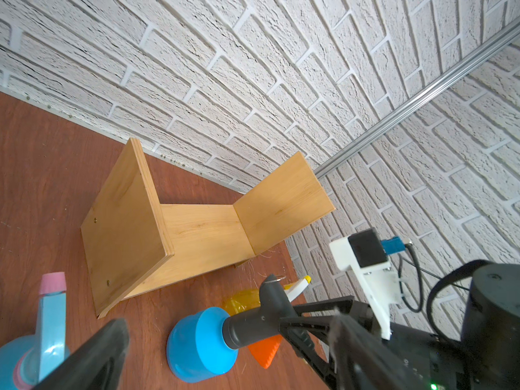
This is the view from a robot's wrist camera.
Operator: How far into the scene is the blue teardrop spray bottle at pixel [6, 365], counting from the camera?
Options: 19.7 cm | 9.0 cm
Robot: 19.7 cm
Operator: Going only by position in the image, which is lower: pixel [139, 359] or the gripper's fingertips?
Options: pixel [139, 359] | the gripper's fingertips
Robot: pixel [139, 359]
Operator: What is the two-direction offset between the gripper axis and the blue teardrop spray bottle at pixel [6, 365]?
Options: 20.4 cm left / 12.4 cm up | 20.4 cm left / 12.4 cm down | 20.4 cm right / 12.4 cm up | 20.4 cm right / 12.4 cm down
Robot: 20.4 cm left / 12.4 cm down
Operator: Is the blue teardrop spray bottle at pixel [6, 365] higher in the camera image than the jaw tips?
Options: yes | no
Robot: no
